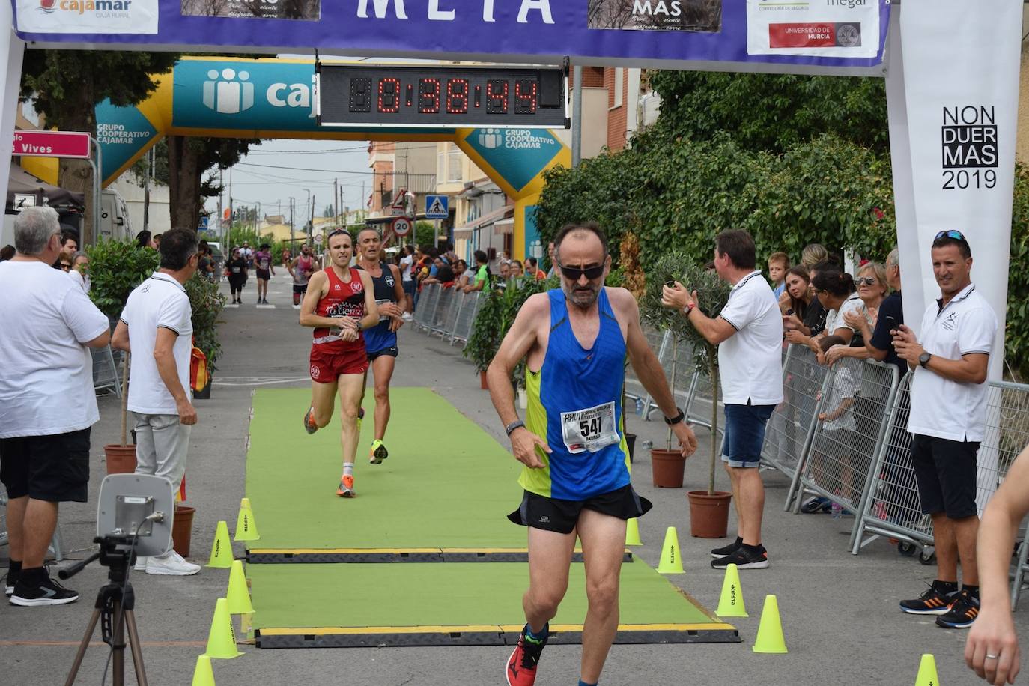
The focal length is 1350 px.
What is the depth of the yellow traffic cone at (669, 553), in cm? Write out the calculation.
Edge pixels: (669, 527), (678, 574)
Physical span: about 29.0 cm
Span in pixels = sqrt((678 - 669)^2 + (574 - 527)^2) = 48 px
Depth = focal length * physical span / span in pixels = 1350 * 29.0 / 48 = 815.6 cm
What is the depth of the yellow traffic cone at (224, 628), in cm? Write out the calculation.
Edge pixels: (217, 598), (235, 657)
Physical span: about 27.9 cm
Span in pixels = sqrt((235 - 217)^2 + (657 - 598)^2) = 62 px
Depth = focal length * physical span / span in pixels = 1350 * 27.9 / 62 = 607.5 cm
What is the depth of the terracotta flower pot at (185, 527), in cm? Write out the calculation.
Edge pixels: (185, 504), (179, 554)
Physical span: about 30.7 cm
Span in pixels = sqrt((185 - 179)^2 + (554 - 504)^2) = 50 px
Depth = focal length * physical span / span in pixels = 1350 * 30.7 / 50 = 828.9 cm
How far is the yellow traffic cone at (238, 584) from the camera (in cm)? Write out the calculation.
Edge pixels: (235, 560), (246, 614)
Physical span: about 28.0 cm
Span in pixels = sqrt((246 - 235)^2 + (614 - 560)^2) = 55 px
Depth = focal length * physical span / span in pixels = 1350 * 28.0 / 55 = 687.3 cm
